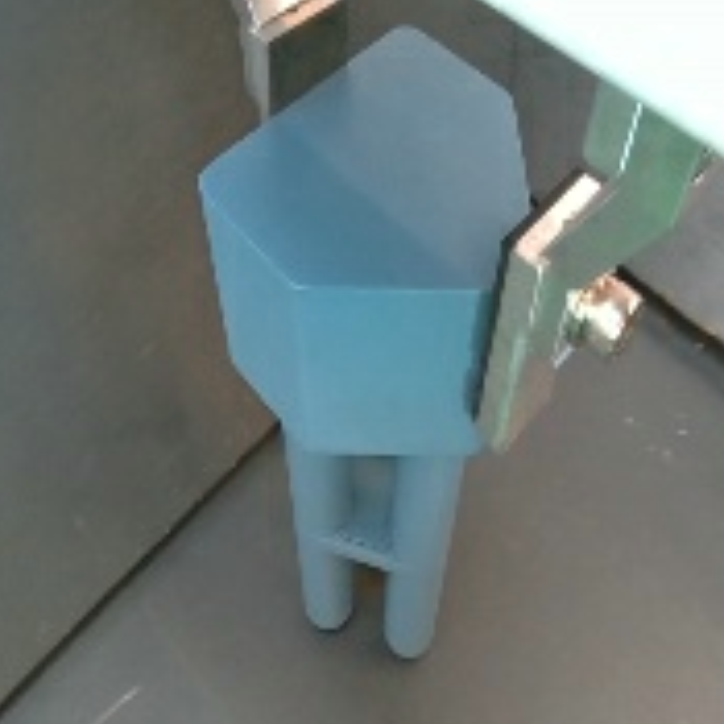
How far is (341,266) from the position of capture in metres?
0.131

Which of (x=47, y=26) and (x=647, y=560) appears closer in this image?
(x=47, y=26)

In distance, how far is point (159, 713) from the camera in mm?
231

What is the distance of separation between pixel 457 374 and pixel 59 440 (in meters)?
0.159

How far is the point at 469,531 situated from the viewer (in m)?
0.270

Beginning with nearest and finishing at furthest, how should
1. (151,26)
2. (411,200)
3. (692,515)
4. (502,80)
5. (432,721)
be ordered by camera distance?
(411,200) → (432,721) → (151,26) → (692,515) → (502,80)

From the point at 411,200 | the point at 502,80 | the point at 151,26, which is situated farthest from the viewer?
the point at 502,80

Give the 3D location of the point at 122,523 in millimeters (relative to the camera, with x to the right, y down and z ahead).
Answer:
(-93, 47, 247)

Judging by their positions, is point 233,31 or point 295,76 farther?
point 233,31

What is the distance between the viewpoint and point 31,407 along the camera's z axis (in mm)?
230

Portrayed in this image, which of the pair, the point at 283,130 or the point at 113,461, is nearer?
the point at 283,130

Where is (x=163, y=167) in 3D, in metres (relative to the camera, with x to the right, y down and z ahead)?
(-0.078, -0.057, 0.257)

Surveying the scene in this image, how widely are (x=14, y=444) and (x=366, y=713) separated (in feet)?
0.480

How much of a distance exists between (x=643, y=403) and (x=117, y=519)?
236mm

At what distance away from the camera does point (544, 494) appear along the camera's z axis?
28.0 cm

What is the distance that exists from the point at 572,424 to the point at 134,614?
0.200 meters

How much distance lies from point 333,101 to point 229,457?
0.478 feet

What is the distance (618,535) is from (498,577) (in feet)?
0.180

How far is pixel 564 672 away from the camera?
0.242 m

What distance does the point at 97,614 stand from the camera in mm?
248

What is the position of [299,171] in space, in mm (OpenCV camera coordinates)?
(-14, -31, 146)

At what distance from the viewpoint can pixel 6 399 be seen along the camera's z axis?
22.5 cm

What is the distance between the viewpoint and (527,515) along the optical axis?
10.81 inches
